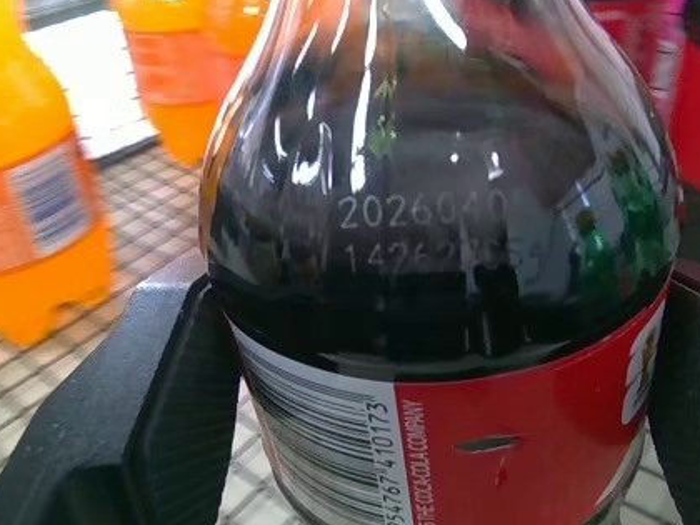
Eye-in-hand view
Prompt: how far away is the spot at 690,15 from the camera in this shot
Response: 146 mm.

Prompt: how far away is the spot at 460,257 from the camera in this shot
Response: 63 mm.

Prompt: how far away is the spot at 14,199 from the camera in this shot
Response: 209 mm.

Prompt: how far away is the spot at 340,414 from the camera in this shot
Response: 71 mm.

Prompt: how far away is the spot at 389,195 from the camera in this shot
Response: 64 mm.

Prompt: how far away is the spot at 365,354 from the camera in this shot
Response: 66 mm.

